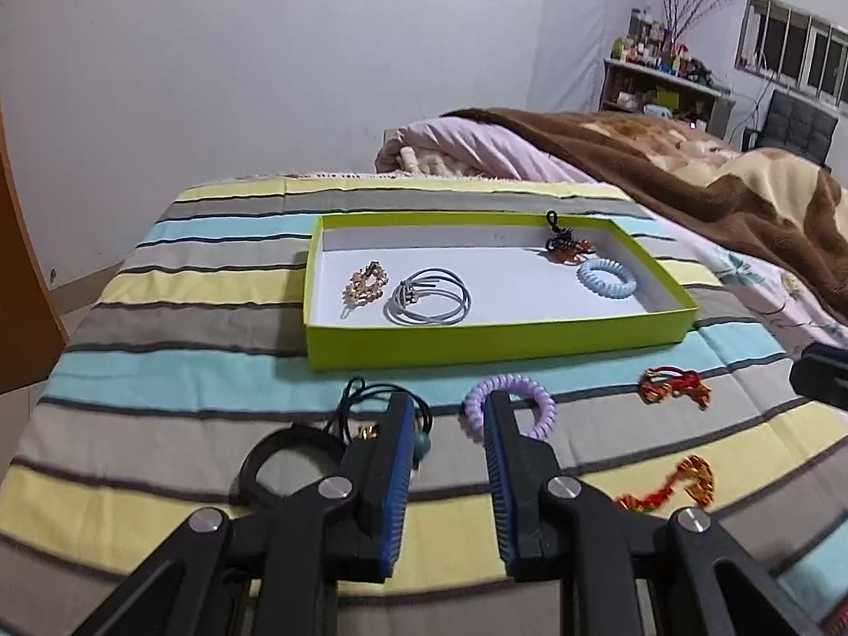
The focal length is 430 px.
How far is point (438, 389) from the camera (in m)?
0.247
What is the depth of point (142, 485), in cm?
16.1
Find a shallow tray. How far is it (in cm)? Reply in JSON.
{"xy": [503, 348], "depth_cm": 26.4}
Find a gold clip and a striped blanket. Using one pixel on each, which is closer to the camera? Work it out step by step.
Gold clip: at (367, 281), depth: about 32.2 cm
Striped blanket: at (174, 485), depth: about 16.7 cm
Compare the depths: 16.7 < 32.2
Closer to the camera: striped blanket
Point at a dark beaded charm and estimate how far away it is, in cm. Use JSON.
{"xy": [564, 239], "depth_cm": 38.0}
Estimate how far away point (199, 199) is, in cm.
43.0
